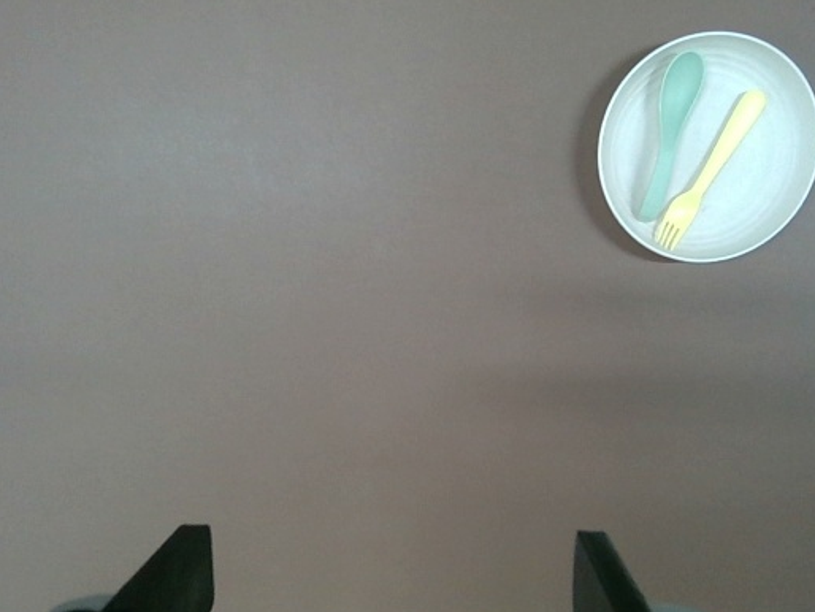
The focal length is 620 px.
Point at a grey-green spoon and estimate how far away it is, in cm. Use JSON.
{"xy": [684, 76], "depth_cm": 53.8}
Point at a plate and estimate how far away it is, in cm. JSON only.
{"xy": [757, 192], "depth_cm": 57.1}
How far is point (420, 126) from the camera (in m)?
0.563
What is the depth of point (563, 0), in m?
0.545
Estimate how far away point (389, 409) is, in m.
0.611
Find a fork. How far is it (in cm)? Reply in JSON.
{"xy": [684, 208], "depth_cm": 56.8}
